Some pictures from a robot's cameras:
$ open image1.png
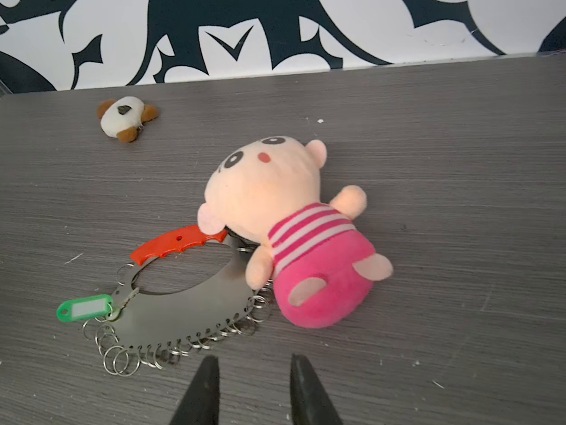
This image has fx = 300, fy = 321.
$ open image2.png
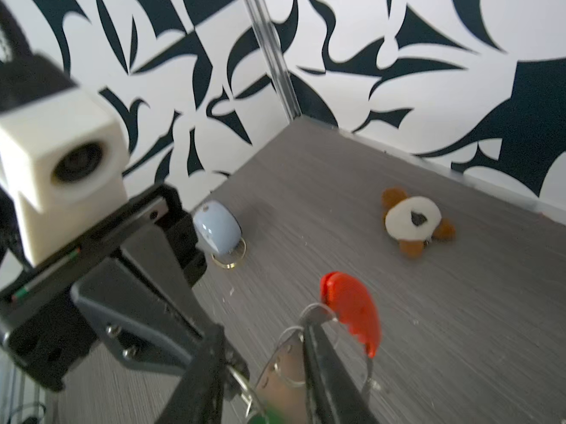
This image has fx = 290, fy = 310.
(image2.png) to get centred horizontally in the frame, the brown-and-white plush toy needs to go left.
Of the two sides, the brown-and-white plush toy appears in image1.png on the left.
